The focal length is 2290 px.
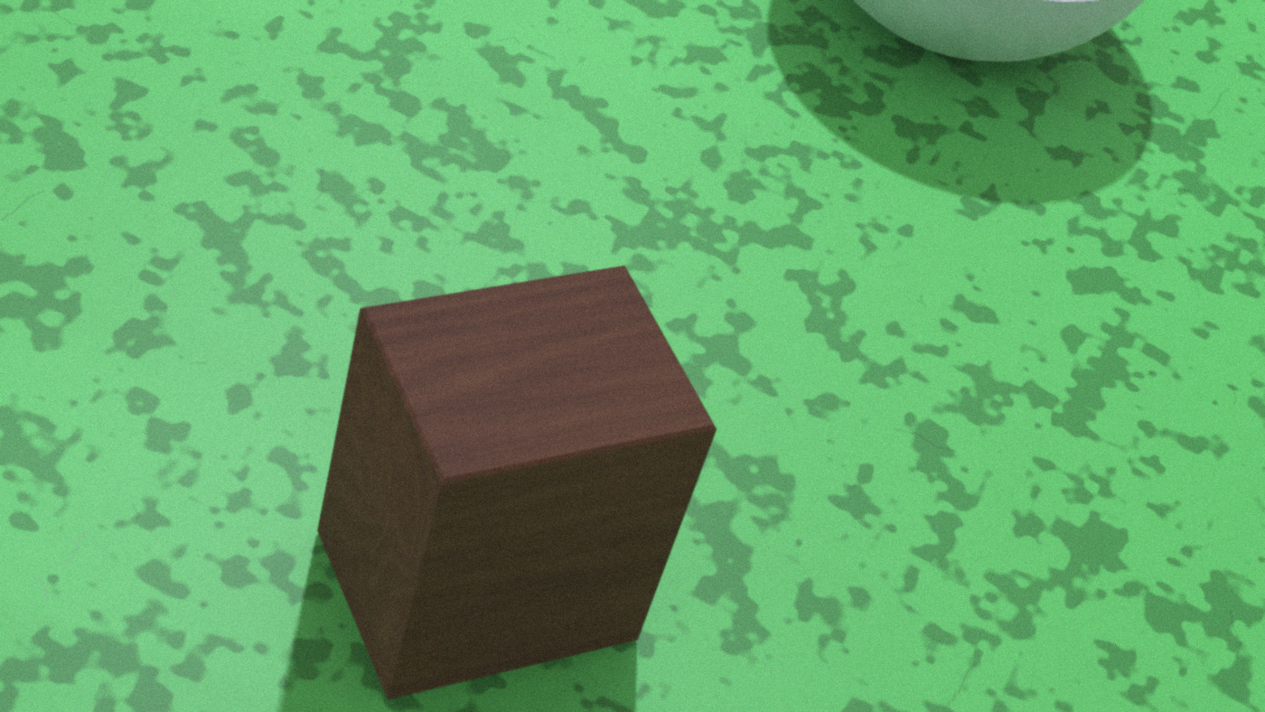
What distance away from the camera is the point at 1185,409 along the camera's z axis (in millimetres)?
446

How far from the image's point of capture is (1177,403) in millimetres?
447

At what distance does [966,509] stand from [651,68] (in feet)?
0.406

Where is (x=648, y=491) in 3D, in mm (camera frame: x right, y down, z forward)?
(2, 20, 345)

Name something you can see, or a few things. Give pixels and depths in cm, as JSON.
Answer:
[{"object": "block", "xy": [508, 475], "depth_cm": 32.7}]

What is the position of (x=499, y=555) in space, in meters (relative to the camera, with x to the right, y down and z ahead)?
(-0.020, 0.030, 0.342)

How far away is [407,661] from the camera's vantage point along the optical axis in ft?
1.161

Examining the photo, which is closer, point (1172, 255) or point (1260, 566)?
point (1260, 566)

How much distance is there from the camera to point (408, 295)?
1.382 ft

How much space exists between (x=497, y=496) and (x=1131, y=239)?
19.8 cm

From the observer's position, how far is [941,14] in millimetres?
475

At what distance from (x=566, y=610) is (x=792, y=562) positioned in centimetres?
5.3

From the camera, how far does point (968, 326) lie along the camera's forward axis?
449 mm

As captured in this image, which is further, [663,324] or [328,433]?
[663,324]

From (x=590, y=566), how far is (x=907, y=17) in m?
0.176

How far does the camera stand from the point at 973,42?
1.582ft

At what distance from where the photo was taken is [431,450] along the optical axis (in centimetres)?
32.5

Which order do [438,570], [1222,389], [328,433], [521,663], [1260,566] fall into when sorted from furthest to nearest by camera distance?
[1222,389]
[1260,566]
[328,433]
[521,663]
[438,570]
